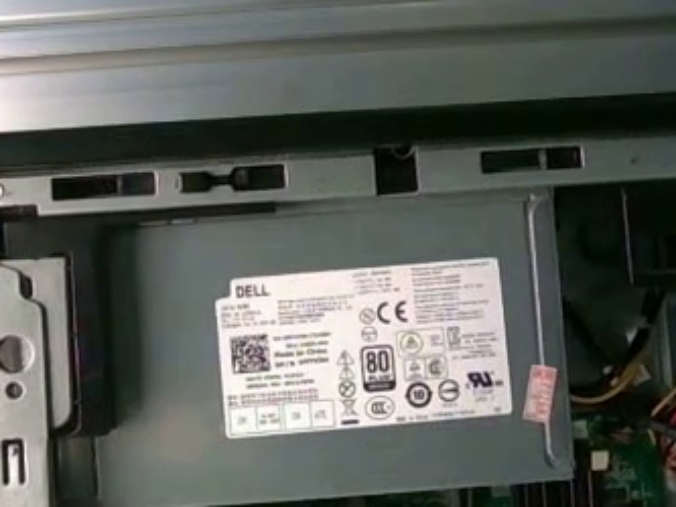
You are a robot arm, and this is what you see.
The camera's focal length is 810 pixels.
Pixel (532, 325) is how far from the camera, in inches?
approx. 8.8 inches

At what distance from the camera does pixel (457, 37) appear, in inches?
approx. 15.2 inches

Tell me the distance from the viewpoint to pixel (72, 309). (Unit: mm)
approx. 199 millimetres

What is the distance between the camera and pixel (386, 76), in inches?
approx. 15.1 inches

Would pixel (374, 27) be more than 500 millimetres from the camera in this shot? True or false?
false

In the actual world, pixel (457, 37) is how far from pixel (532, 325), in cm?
approx. 20.5 centimetres

